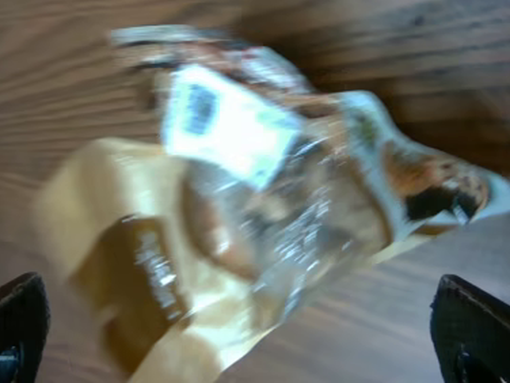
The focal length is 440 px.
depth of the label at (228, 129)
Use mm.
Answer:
I'd estimate 171 mm.
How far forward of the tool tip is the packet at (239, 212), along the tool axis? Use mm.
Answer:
84 mm forward.
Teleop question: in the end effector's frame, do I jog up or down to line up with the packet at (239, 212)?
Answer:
To aim directly at the packet at (239, 212), the end effector must shift, in its own frame, down.
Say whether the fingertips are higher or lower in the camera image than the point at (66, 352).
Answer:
In the camera image, the fingertips appear higher than the point at (66, 352).
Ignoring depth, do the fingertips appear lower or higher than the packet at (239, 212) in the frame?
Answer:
The fingertips are lower in the frame.
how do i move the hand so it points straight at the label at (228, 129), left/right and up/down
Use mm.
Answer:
4 mm to the left and 3 mm up to line up with the label at (228, 129).
